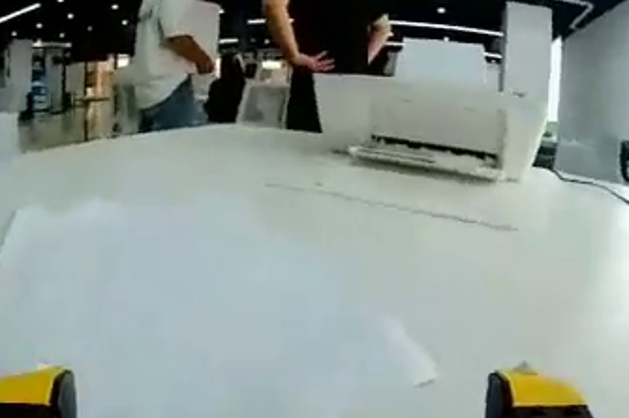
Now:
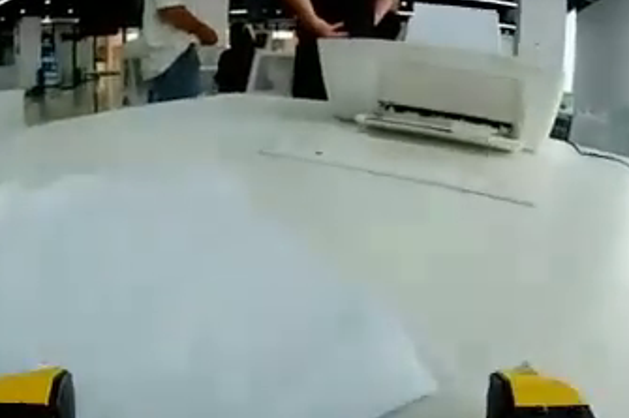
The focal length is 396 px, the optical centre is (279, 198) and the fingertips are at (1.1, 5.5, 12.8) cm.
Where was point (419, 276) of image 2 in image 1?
[413, 293]
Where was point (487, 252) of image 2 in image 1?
[477, 270]
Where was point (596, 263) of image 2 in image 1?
[576, 278]
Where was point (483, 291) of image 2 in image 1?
[476, 302]
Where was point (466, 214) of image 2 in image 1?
[456, 239]
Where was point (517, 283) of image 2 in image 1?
[505, 296]
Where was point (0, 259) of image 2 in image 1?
[25, 275]
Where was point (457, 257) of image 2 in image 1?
[451, 274]
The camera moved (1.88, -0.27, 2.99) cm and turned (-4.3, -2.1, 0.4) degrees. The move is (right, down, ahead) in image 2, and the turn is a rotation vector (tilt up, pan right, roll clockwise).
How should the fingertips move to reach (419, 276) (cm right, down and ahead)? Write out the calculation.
Match in image 1: (413, 293)
Lens distortion: too large to triangulate
Depth ≈ 19.4 cm
Right of the camera ≈ 7.3 cm
Down from the camera ≈ 4.1 cm
From the fingertips = (right, down, depth) − fingertips = (7.3, 4.1, 19.4) − (1.1, 5.5, 12.8) = (6.2, -1.4, 6.6) cm
Is that point where the fingertips would close? no
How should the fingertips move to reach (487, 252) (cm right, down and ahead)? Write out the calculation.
Match in image 1: (477, 270)
Lens distortion: too large to triangulate
Depth ≈ 22.1 cm
Right of the camera ≈ 13.0 cm
Down from the camera ≈ 3.3 cm
From the fingertips = (right, down, depth) − fingertips = (13.0, 3.3, 22.1) − (1.1, 5.5, 12.8) = (11.9, -2.2, 9.3) cm
Is that point where the fingertips would close? no
